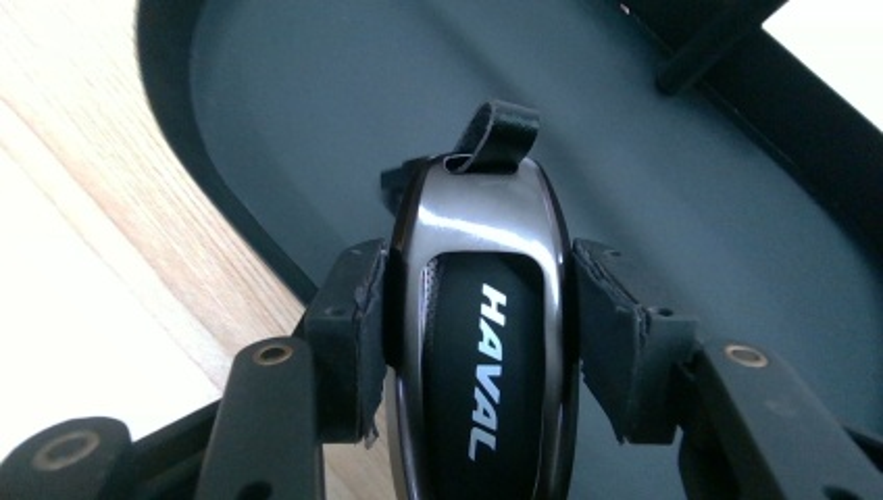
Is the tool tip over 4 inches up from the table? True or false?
false

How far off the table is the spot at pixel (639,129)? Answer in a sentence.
Relative to the table, the height of the spot at pixel (639,129) is 0.0 inches.

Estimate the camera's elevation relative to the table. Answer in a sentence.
The lens's height over the table is 6.0 inches.

